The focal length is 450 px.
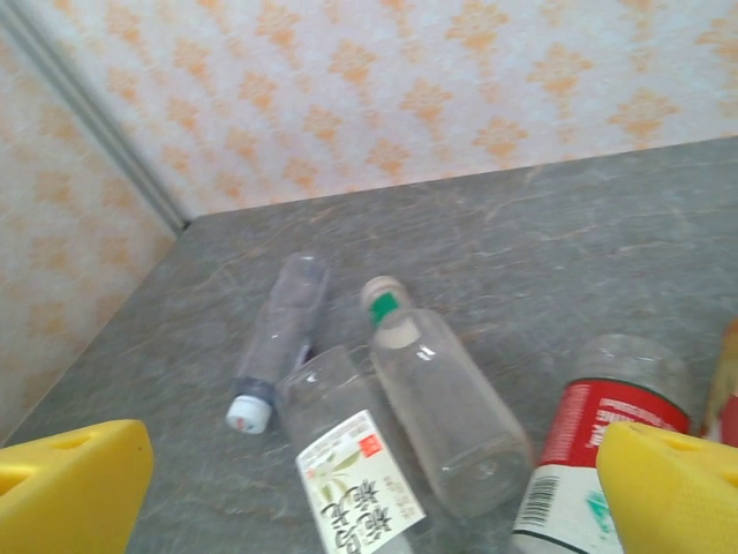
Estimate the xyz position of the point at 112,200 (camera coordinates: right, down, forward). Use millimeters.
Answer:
(-418, -117, 715)

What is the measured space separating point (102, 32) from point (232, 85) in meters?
0.188

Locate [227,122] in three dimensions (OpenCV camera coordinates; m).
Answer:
(-0.204, -0.210, 0.628)

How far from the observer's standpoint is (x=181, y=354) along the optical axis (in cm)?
50.5

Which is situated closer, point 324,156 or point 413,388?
point 413,388

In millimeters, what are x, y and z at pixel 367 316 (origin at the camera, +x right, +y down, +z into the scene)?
(-6, 42, 438)

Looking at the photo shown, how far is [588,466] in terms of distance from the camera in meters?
0.216

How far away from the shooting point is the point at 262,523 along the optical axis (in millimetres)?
324

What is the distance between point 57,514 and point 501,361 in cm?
31.8

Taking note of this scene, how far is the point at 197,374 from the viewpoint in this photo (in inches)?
18.48

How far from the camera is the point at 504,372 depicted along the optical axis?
0.340 metres

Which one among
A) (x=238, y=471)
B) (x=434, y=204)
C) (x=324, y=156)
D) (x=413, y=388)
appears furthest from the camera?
(x=324, y=156)

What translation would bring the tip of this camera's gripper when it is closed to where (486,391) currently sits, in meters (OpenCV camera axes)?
(0.066, 0.035, 0.173)

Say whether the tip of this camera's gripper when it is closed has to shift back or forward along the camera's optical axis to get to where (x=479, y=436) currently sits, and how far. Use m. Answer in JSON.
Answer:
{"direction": "forward", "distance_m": 0.151}

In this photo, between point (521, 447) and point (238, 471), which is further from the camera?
point (238, 471)

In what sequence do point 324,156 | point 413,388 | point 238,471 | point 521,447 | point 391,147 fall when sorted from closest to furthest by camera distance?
point 521,447 → point 413,388 → point 238,471 → point 391,147 → point 324,156

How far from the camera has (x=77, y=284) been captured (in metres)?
0.665

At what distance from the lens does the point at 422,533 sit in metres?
0.267

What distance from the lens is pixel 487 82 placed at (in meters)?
0.476

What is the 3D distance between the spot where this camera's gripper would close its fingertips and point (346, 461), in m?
0.202

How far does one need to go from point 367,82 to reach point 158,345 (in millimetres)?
394

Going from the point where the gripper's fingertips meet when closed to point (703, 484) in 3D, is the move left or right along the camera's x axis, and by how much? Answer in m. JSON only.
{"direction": "right", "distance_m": 0.048}

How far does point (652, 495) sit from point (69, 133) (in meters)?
0.804

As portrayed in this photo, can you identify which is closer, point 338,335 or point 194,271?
point 338,335

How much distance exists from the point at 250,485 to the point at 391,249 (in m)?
0.270

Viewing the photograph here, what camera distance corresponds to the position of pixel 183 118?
2.128 ft

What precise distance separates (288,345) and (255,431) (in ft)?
0.244
